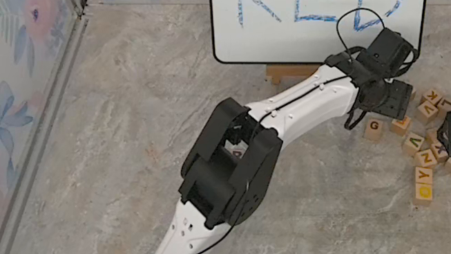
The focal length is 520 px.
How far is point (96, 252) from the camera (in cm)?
87.0
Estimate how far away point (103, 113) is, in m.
1.040
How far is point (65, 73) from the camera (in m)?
1.132
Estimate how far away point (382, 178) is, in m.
0.953
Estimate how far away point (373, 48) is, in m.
0.811
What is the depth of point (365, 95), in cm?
75.0
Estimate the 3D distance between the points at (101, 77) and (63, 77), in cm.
9.4
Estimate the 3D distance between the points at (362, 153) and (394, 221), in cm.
13.9
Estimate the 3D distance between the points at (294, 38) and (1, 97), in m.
0.561
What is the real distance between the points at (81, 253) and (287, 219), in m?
0.351
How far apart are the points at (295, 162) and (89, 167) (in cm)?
38.7
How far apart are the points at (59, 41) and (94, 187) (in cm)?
42.2
